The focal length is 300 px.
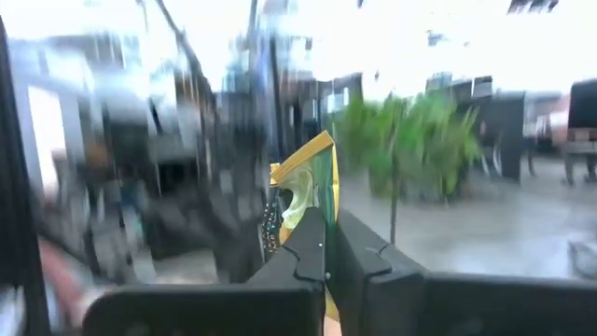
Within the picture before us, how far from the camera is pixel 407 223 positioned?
12.831 feet

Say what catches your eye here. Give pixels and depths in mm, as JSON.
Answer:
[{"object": "sachet", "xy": [308, 177], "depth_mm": 111}]

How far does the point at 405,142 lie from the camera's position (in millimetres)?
438

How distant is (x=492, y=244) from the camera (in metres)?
3.073

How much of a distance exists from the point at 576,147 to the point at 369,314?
3529 mm

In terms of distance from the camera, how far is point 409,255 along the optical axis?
9.704 feet

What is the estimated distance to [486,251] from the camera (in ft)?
9.553

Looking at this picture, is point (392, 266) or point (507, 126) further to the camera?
point (507, 126)

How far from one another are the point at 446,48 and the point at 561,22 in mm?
1599

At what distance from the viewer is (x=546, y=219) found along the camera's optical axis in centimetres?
357.9

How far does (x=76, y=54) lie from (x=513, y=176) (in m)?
5.907

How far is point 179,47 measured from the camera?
334.5 cm

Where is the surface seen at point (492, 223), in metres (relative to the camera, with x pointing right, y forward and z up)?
(2.413, 3.666, -0.659)

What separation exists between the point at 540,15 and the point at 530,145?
1.822 metres

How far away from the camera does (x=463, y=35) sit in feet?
13.633

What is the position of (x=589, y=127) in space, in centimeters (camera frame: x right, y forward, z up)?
(232.0, 236.9, 33.3)

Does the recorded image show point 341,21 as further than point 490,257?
Yes

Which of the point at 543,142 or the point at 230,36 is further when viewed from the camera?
the point at 543,142
